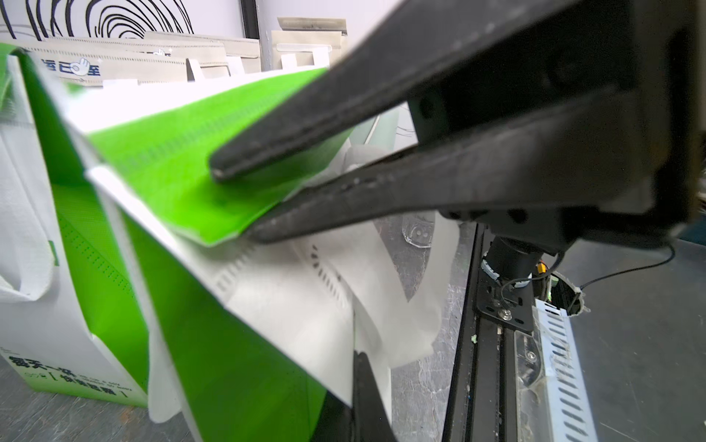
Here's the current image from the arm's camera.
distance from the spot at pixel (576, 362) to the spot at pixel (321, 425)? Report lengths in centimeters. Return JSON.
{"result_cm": 37.5}
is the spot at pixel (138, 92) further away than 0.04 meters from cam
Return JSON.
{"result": true}
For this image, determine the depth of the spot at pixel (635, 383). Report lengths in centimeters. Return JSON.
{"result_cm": 27.7}
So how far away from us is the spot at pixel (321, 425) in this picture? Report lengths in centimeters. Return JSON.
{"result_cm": 6.1}
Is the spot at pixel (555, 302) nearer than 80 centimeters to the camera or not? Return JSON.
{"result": true}
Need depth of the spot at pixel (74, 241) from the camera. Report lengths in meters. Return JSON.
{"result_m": 0.171}
